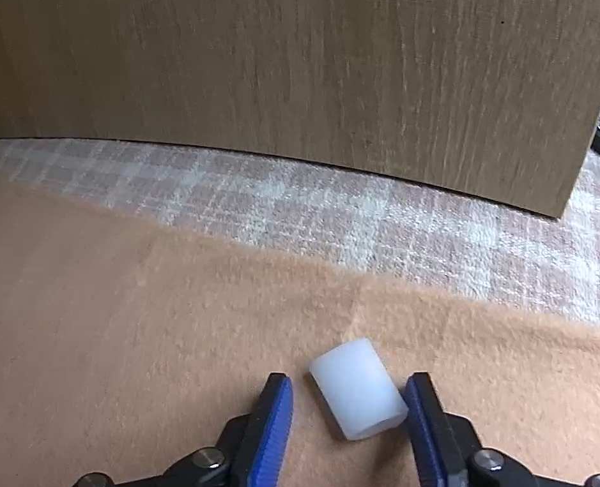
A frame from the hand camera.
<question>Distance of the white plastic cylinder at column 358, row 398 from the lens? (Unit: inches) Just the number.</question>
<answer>4</answer>
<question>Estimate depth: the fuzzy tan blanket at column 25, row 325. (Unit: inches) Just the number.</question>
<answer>6</answer>
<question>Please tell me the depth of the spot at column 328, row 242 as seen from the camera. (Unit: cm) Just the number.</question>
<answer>15</answer>
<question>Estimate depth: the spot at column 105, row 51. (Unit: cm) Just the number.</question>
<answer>18</answer>
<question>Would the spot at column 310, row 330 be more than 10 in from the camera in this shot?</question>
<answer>No</answer>
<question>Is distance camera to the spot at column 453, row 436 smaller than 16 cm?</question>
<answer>Yes</answer>
